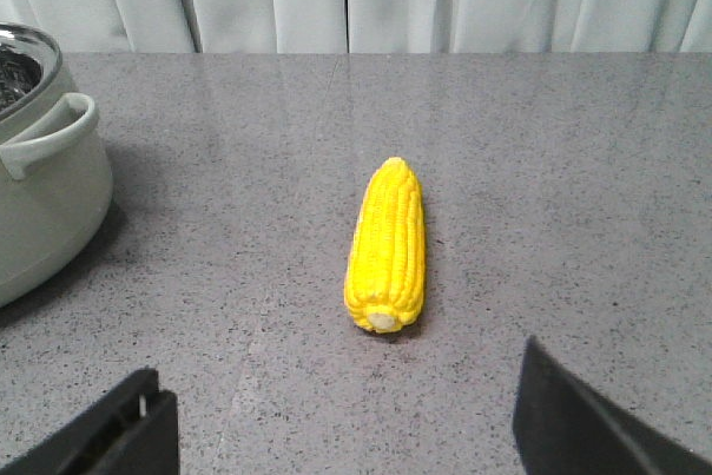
Should a centred tool travel away from or towards the left side of the frame to grab the pot at (34, 175)? Answer in JSON.
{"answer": "towards"}

Would the pot at (34, 175) be in the half of this photo touching the neighbouring image if the neighbour went on the left? Answer in JSON.
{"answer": "yes"}

